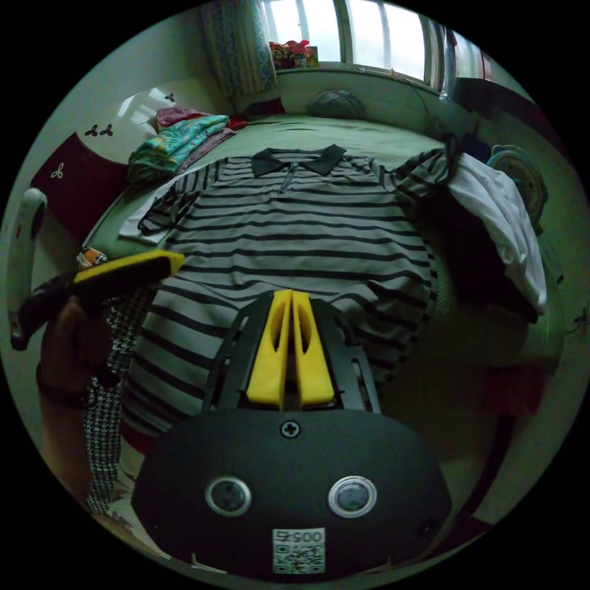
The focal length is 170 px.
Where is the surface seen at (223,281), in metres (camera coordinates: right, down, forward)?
(-0.111, -0.028, 0.246)

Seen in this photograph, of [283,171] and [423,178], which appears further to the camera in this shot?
[283,171]

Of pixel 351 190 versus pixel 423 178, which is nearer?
pixel 423 178

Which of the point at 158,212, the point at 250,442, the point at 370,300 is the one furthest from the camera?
the point at 158,212

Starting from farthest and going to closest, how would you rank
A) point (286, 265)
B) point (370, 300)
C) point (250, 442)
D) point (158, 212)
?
point (158, 212), point (286, 265), point (370, 300), point (250, 442)

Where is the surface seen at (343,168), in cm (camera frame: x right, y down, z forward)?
(11.1, -30.8, 32.5)

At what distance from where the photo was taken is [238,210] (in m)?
0.304

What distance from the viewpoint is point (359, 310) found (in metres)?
0.183

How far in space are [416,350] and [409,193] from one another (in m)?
0.253

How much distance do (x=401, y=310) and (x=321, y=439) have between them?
20.0 cm

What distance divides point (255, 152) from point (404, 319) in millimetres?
637

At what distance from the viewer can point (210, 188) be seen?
33.1 cm

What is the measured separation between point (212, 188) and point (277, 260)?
286 mm

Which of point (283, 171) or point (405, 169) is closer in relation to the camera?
point (405, 169)

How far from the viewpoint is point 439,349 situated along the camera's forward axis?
7.34 inches

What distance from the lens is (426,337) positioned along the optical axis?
0.646ft

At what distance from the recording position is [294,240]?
0.820 ft

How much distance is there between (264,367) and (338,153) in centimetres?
50.0

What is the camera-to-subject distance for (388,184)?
10.68 inches

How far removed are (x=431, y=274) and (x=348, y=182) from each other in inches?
9.31

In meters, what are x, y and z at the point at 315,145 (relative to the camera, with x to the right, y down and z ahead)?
(0.059, -0.475, 0.402)

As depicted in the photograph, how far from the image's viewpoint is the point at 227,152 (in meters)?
0.493

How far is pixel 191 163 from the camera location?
50.1 centimetres
